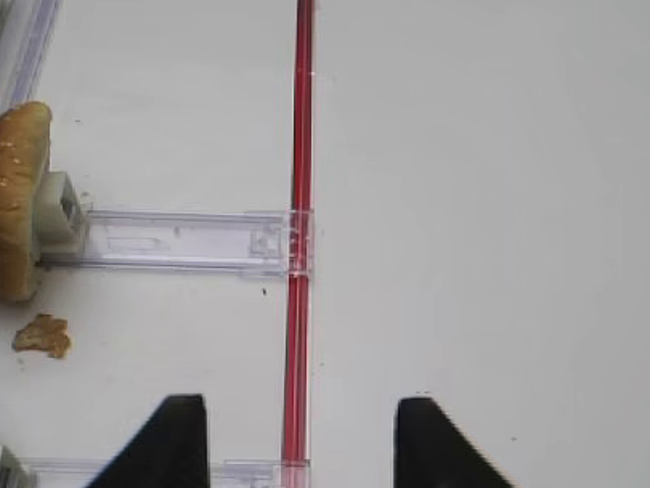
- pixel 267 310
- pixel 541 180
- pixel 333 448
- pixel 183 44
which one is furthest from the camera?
pixel 183 44

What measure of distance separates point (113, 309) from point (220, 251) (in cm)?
6.1

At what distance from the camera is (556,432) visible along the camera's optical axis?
13.96 inches

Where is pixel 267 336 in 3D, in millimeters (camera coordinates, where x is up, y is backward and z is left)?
(-44, -373, 28)

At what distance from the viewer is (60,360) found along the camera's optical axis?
0.36m

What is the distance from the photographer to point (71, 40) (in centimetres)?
47.9

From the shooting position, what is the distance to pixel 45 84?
45.8cm

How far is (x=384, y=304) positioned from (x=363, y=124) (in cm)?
12.0

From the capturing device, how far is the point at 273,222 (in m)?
0.41

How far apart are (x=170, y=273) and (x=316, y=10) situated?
0.712 ft

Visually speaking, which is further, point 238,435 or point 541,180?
point 541,180

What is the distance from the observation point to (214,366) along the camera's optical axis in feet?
1.19

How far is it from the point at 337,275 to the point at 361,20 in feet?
0.64

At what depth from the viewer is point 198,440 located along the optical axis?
0.11m

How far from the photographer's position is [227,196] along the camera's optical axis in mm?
419

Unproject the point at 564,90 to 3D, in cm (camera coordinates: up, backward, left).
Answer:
(9.2, -47.7, -14.4)

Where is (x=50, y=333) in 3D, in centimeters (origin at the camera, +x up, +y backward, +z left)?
(-4.2, -36.6, 12.9)

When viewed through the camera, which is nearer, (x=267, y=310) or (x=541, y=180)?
(x=267, y=310)

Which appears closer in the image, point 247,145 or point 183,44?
point 247,145

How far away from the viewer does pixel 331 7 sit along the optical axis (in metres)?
0.51

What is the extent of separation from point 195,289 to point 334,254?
2.88 inches

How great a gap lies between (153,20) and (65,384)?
25.0cm

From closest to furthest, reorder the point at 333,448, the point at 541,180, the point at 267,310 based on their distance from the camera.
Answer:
the point at 333,448, the point at 267,310, the point at 541,180
